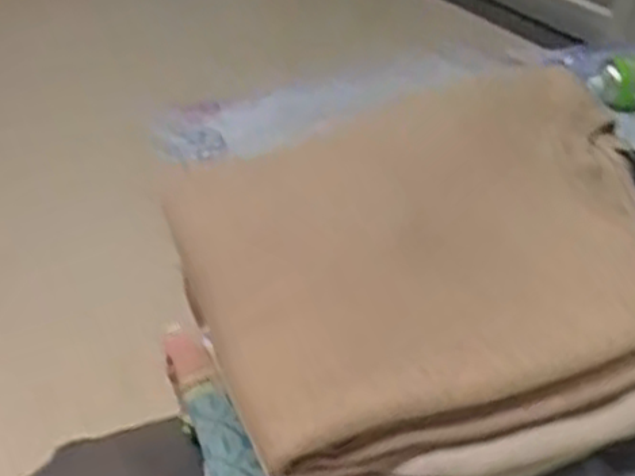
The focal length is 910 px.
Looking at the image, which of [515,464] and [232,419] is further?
[232,419]

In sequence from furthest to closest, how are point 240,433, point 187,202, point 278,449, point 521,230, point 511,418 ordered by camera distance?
point 187,202 > point 240,433 > point 521,230 > point 511,418 > point 278,449

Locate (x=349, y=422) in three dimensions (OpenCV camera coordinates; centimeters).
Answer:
(1.6, 8.8, 43.2)

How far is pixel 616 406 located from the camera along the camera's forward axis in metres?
0.47

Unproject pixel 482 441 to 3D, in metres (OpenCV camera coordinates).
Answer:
(0.085, 0.105, 0.463)

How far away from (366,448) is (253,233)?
385mm

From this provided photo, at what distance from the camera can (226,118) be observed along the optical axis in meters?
1.49

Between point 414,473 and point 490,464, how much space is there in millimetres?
42

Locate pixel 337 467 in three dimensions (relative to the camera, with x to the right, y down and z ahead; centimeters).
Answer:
(1.0, 11.1, 43.6)

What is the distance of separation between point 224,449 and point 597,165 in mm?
323

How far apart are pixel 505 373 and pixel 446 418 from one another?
0.128 ft

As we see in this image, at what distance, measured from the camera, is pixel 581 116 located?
2.106 feet

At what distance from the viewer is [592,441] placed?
48.0 cm

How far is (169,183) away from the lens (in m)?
0.69

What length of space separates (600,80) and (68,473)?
0.95m

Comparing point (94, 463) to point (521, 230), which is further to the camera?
point (94, 463)

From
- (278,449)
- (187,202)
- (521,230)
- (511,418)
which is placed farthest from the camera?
(187,202)

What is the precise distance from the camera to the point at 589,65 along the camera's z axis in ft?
4.93

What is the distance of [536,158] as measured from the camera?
0.60 meters

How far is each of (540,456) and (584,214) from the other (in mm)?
159

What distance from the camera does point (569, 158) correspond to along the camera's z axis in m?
0.59

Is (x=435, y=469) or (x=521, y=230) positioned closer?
(x=435, y=469)

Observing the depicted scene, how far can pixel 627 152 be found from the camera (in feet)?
2.06
